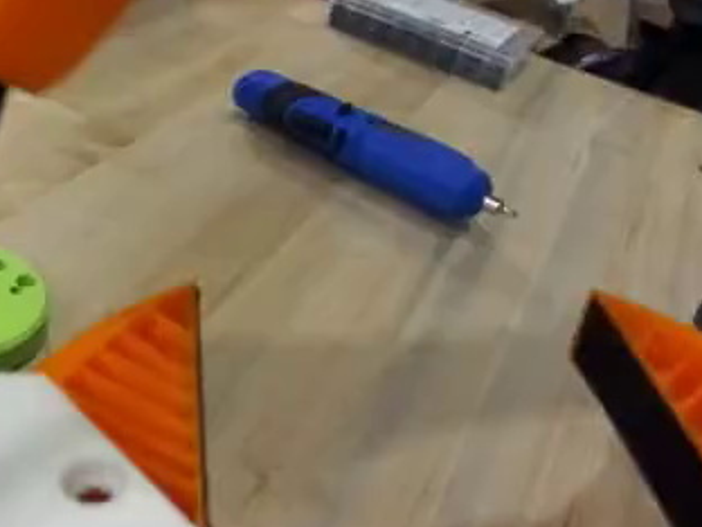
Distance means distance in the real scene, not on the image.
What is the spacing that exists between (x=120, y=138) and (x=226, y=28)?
0.267m

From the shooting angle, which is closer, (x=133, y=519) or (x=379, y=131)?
(x=133, y=519)

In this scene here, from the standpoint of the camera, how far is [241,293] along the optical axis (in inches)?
18.04

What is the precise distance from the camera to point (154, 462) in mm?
162

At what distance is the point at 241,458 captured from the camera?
363 millimetres

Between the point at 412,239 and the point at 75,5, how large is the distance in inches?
17.34

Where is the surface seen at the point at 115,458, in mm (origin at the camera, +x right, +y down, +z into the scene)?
(-45, 38, 153)

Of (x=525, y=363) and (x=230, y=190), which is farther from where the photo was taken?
(x=230, y=190)

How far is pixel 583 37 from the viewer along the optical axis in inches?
62.20

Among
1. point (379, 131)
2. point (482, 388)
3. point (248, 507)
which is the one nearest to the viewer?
point (248, 507)

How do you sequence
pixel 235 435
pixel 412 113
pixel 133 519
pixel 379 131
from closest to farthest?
pixel 133 519, pixel 235 435, pixel 379 131, pixel 412 113

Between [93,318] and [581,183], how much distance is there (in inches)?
17.32

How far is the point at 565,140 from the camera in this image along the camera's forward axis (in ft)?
2.511

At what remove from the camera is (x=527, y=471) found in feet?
1.355

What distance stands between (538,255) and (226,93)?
0.897 ft

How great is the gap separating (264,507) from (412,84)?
1.720 ft

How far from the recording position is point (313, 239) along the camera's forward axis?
525 mm

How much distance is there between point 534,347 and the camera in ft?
1.630

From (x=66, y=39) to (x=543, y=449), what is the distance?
1.159 ft

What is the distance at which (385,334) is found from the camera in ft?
1.536

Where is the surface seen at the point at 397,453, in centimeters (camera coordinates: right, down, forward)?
(2.1, 9.0, 39.6)

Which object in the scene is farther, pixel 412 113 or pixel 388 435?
pixel 412 113

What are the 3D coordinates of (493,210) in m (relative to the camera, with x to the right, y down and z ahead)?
(0.096, -0.036, 0.596)
